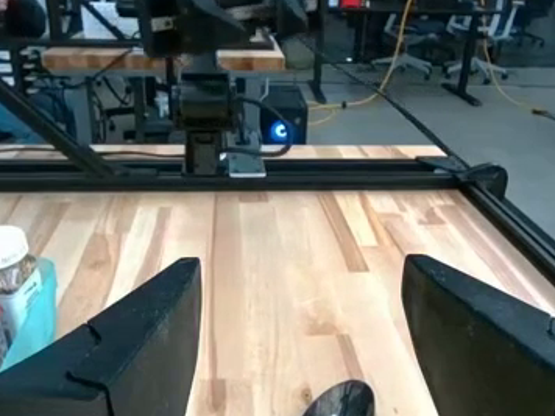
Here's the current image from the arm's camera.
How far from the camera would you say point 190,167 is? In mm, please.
710 millimetres
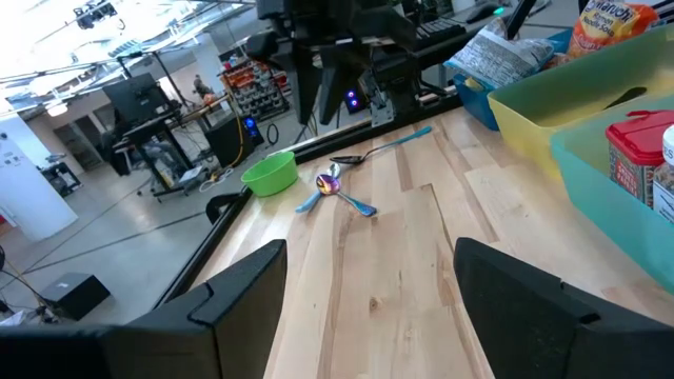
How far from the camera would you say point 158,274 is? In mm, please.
2745 millimetres
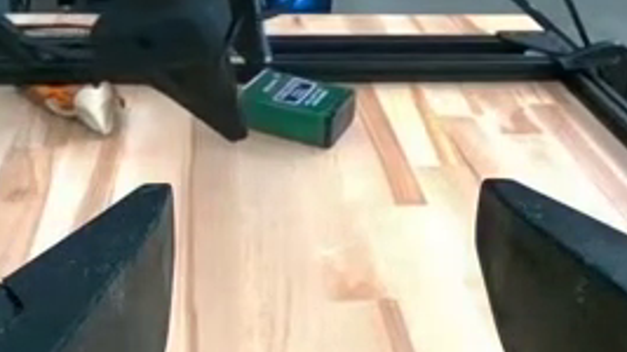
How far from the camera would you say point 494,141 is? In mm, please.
641 millimetres
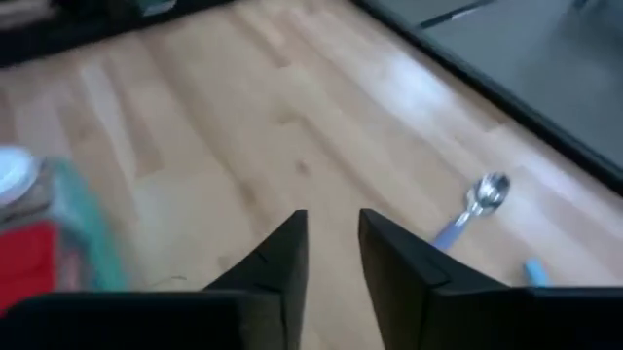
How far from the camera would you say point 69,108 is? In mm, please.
401 millimetres
